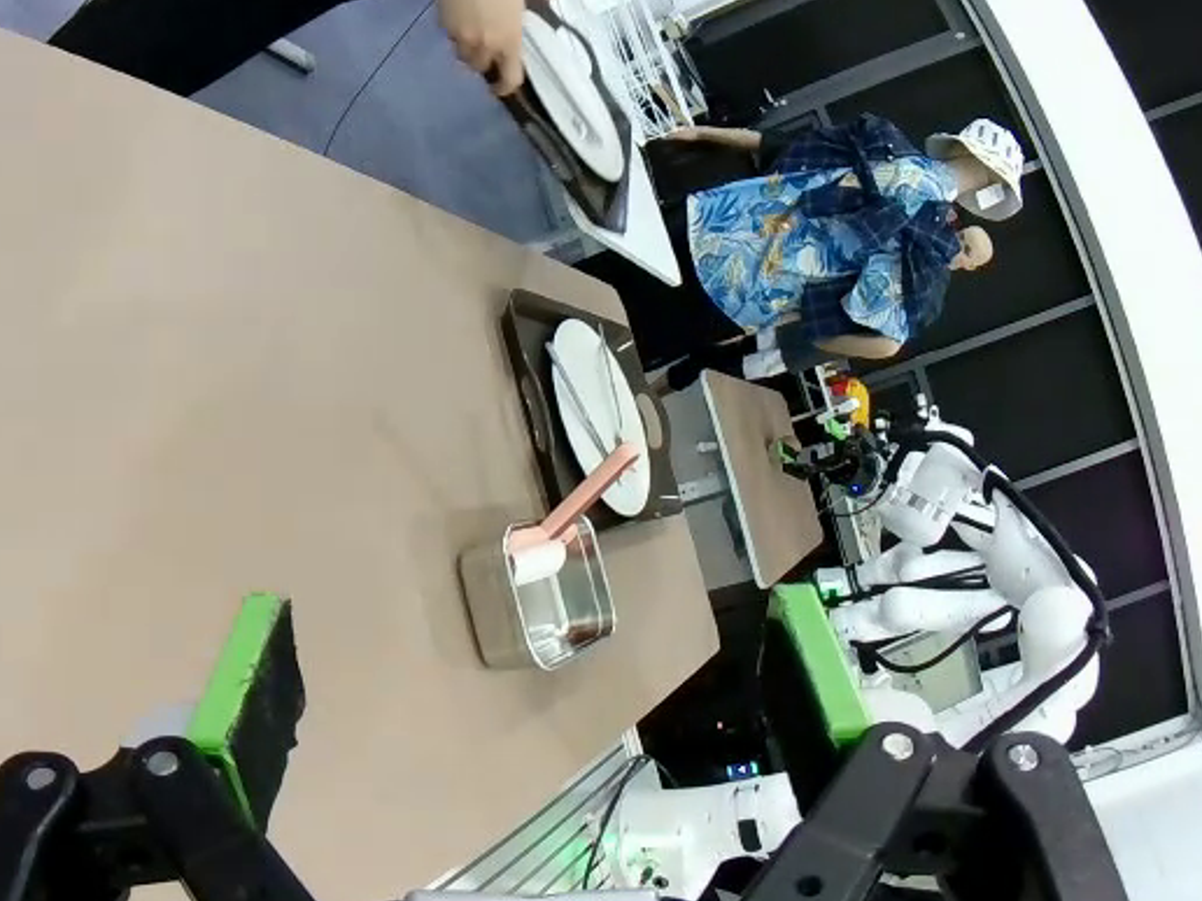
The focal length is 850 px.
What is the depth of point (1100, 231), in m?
3.59
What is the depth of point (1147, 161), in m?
3.47
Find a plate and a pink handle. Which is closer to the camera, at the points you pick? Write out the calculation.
Plate: pixel (576, 341), depth ≈ 104.4 cm
Pink handle: pixel (560, 515), depth ≈ 71.2 cm
Comparison: 71.2 < 104.4
Answer: pink handle
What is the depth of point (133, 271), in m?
0.48
